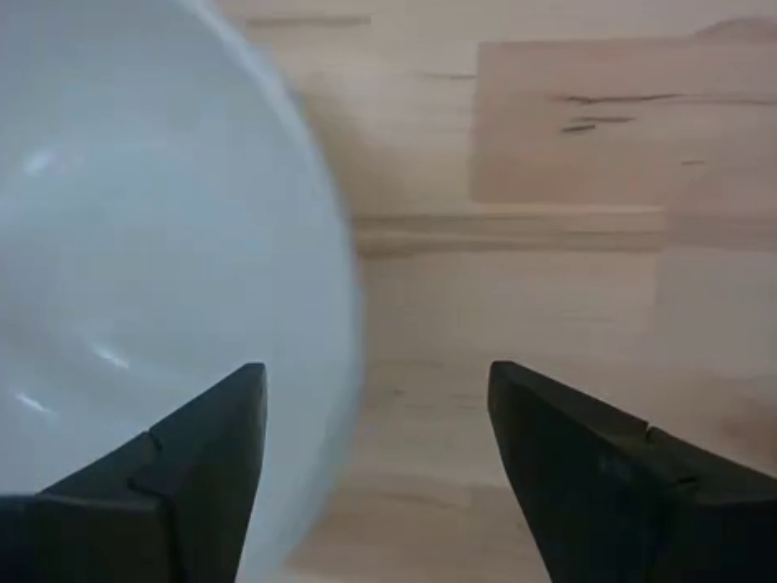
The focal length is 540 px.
Query: Figure out the three-component gripper-frame offset to the white bowl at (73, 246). [inches]
Result: 3.6 inches to the left, then 0.3 inches up, then 2.7 inches forward
